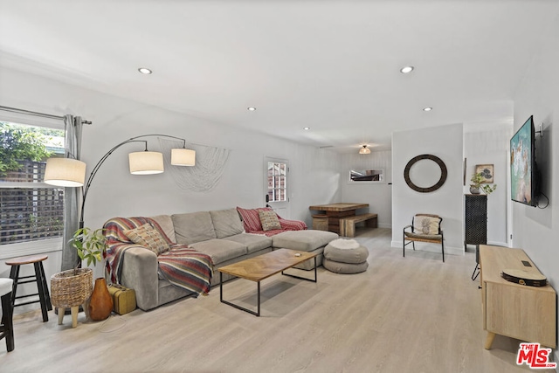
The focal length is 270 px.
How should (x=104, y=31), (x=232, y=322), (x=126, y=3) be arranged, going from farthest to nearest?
1. (x=232, y=322)
2. (x=104, y=31)
3. (x=126, y=3)

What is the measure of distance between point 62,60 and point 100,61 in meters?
0.35

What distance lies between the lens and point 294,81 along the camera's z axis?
3.05m

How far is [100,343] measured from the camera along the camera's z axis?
2.22m

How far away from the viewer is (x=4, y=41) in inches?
87.7

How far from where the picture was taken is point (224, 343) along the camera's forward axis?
87.1 inches

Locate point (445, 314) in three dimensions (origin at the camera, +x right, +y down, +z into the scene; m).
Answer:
(1.67, 1.29, 2.70)

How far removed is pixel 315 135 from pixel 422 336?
460 centimetres

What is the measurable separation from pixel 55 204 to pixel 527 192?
4713 mm

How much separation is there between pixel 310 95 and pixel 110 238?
3045mm

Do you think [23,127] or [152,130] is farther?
[152,130]

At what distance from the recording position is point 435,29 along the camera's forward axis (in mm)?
2014

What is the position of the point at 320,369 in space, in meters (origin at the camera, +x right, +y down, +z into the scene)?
(0.29, 1.29, 1.89)

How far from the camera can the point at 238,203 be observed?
5332 mm

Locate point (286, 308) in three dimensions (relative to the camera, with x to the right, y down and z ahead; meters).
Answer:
(0.07, 1.30, 2.83)

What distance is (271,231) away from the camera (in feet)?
16.8

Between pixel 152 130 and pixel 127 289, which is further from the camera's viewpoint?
pixel 152 130

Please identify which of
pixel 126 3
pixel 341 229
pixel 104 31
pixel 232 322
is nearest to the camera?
pixel 126 3

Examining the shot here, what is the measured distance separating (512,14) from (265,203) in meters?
4.84

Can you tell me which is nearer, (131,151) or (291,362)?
(291,362)

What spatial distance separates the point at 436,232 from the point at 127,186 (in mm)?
5138

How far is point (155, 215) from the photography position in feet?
13.0

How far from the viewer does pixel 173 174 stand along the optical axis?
4199 mm
